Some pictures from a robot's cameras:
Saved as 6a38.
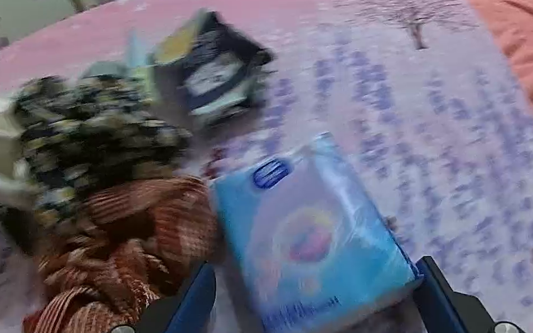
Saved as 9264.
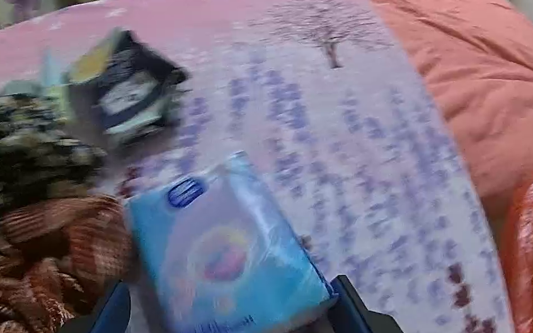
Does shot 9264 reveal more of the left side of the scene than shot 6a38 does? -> no
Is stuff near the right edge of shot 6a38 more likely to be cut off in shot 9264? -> no
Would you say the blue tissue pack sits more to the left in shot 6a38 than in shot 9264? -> no
